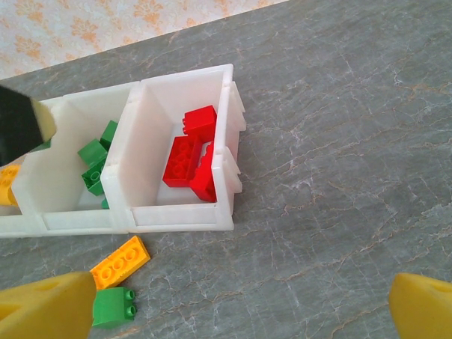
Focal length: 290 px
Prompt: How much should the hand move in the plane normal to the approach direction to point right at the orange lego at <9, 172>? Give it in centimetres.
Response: Left: 32.3 centimetres / down: 9.7 centimetres.

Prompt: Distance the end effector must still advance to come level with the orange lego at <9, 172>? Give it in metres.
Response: 0.294 metres.

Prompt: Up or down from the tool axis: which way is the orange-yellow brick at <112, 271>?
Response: Down.

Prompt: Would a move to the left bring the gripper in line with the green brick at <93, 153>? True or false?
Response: True.

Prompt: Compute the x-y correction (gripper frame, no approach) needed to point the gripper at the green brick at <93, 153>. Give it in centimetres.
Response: Left: 20.0 centimetres / down: 6.9 centimetres.

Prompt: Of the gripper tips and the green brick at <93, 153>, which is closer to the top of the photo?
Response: The green brick at <93, 153>.

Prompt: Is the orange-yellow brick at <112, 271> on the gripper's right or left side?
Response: Left.

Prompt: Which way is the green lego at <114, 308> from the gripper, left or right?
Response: Left.

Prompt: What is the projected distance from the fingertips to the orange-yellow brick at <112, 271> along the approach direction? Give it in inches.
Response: 6.7 inches.

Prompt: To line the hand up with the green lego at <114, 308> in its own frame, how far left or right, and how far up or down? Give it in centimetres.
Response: Left: 12.5 centimetres / down: 16.6 centimetres.

